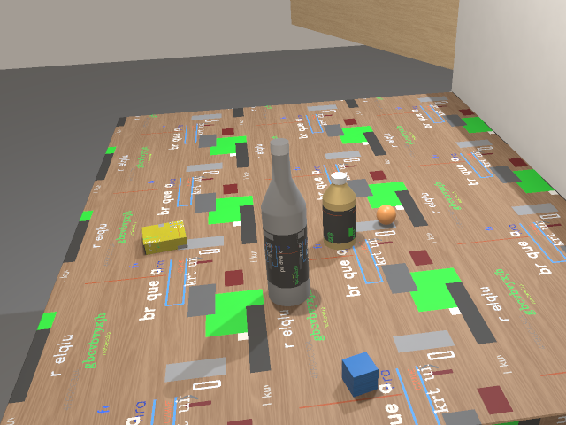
Give me the difference in range between the ball located at (386, 214) and the block located at (360, 374), the first being farther. Use m. Format: JSON
Answer:
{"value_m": 0.40}
Can you tell me whether the bottle located at (339, 213) or the point at (431, 181) is closer to the camera? Format: JSON
Answer:
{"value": "bottle located at (339, 213)"}
Tell me the distance between the camera and the point at (198, 224). Use m. Format: JSON
Answer:
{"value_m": 1.33}
